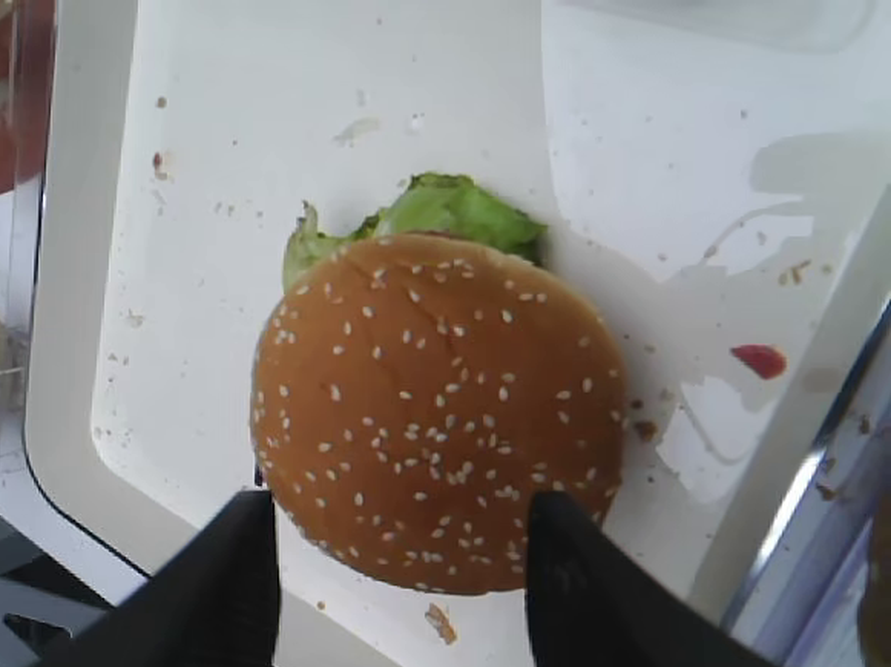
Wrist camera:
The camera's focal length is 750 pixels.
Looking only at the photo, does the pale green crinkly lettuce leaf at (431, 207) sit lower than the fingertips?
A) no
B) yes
A) no
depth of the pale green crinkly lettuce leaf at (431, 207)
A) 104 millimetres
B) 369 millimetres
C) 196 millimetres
C) 196 millimetres
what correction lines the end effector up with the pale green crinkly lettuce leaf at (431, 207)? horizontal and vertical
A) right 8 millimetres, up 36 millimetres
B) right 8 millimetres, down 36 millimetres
A) right 8 millimetres, up 36 millimetres
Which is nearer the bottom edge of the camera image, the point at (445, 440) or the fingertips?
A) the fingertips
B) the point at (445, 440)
A) the fingertips
